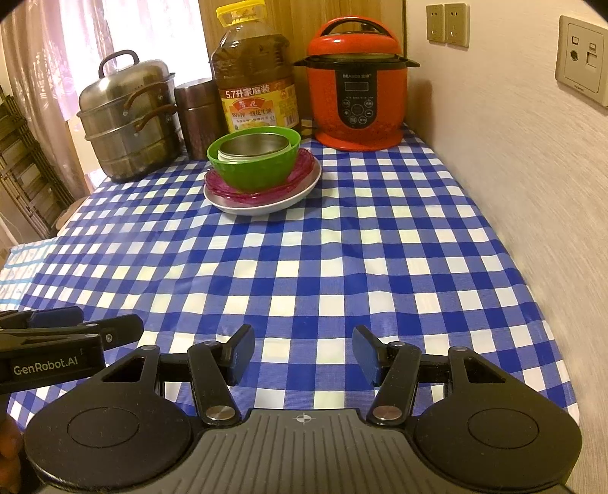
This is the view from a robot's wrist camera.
(1) Not the pixel distance, the real one: how far is pixel (83, 101) from pixel (190, 117)? Answer in cm. Digits only.
Solution: 29.4
(2) Not the pixel distance, the real one: how far is pixel (405, 206) from pixel (170, 326)? Answer in cm. Digits only.
Solution: 37.7
(3) Not the pixel distance, the real one: how far is pixel (451, 268) from pixel (252, 181)? Answer in cm. Digits only.
Solution: 30.0
(4) Order pixel (405, 206) and pixel (190, 117) by distance to the camera: which is closest?
Solution: pixel (405, 206)
(5) Is it more than 57 cm from the camera to pixel (451, 268)? Reply YES or NO.
Solution: NO
(6) Order pixel (83, 101) and pixel (482, 431) by distance to the camera: which is closest?
Solution: pixel (482, 431)
(7) For my depth test, please say which of pixel (170, 326) and pixel (252, 181) is the farther object.
Solution: pixel (252, 181)
